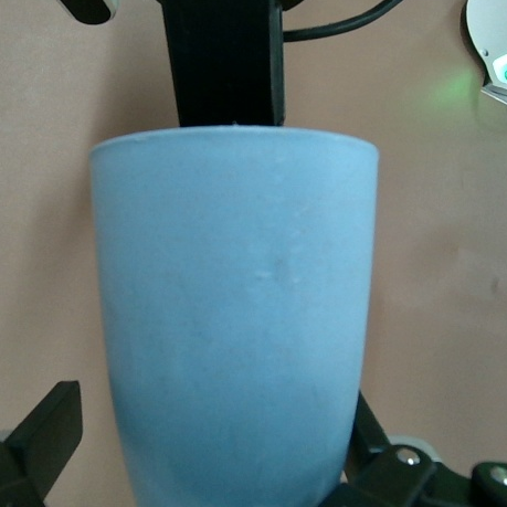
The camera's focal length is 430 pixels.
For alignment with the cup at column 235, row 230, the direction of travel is right.
